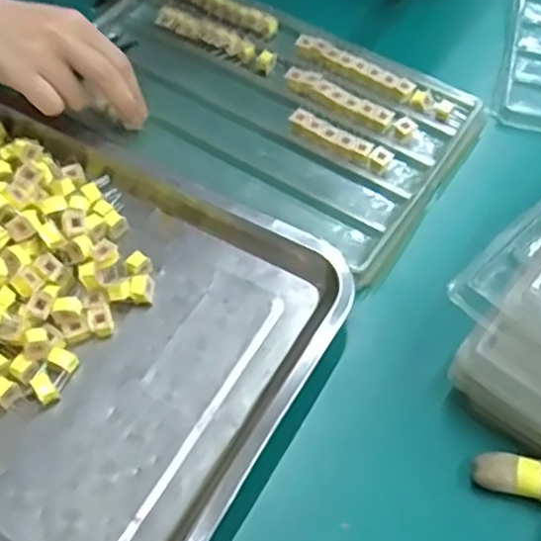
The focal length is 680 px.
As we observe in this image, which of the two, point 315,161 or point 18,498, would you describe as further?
point 315,161

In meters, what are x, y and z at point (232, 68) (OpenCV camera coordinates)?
(-0.032, -0.171, 0.574)

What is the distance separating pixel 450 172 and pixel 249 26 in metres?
0.219

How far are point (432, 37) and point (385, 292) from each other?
0.920 ft

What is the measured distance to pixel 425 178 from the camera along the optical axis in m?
0.498

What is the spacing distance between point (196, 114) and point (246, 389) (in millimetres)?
244

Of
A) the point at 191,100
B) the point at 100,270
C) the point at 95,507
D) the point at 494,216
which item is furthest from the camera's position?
the point at 191,100

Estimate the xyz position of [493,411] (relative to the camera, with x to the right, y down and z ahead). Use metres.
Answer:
(0.127, 0.081, 0.390)

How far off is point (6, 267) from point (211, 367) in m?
0.139

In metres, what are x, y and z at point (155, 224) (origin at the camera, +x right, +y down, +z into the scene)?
(-0.082, -0.033, 0.484)

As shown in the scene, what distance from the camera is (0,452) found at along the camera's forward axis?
397 millimetres

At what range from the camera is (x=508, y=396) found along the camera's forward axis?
0.379 m

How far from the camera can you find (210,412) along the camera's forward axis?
403 millimetres

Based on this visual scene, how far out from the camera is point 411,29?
0.611m

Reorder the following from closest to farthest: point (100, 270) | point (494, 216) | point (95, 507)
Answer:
1. point (95, 507)
2. point (100, 270)
3. point (494, 216)

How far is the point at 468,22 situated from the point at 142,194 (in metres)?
0.340

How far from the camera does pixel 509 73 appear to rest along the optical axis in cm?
56.5

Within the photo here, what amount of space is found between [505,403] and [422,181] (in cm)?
18.3

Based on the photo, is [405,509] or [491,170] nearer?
[405,509]

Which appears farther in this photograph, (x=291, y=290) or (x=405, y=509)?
(x=291, y=290)

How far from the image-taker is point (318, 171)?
0.526 metres

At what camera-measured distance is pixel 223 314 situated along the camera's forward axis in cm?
44.4

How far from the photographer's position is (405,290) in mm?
457
